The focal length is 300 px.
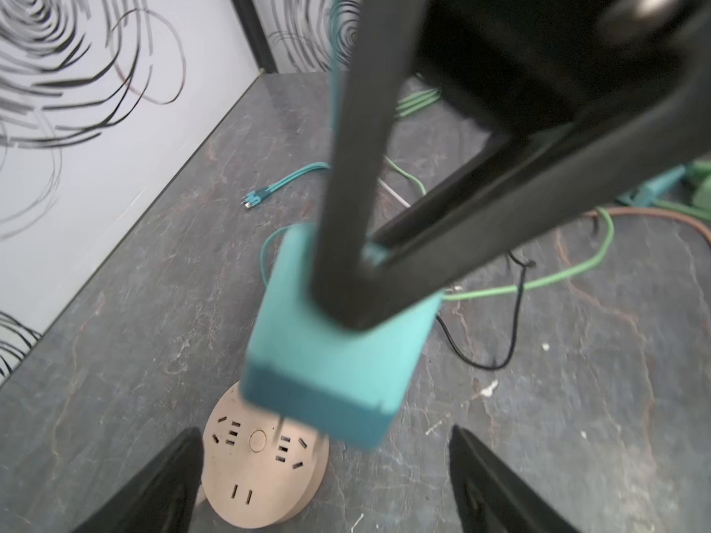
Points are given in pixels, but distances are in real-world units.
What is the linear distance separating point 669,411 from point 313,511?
252 millimetres

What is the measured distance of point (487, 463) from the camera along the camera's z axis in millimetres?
77

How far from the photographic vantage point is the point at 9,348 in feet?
1.199

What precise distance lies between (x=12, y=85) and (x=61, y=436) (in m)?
0.391

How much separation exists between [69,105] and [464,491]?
1.892ft

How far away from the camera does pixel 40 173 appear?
36.1 cm

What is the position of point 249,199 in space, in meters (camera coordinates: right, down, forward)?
(-0.149, -0.086, 0.402)

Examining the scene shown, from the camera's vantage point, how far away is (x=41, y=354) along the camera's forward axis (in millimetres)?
347

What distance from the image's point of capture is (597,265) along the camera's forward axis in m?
0.274

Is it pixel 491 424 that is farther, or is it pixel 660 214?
pixel 660 214

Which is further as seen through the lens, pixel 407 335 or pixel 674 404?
pixel 674 404

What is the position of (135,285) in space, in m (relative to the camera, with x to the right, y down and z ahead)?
(-0.298, 0.024, 0.375)

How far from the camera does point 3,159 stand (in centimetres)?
32.8

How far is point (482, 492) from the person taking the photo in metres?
0.077

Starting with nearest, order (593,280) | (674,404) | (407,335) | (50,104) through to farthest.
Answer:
(407,335), (674,404), (593,280), (50,104)

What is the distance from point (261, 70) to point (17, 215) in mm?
505

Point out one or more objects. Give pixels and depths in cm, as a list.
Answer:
- round pink socket (254, 480): 21.0 cm
- plug (332, 351): 6.9 cm

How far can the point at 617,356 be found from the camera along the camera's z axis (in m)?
0.238
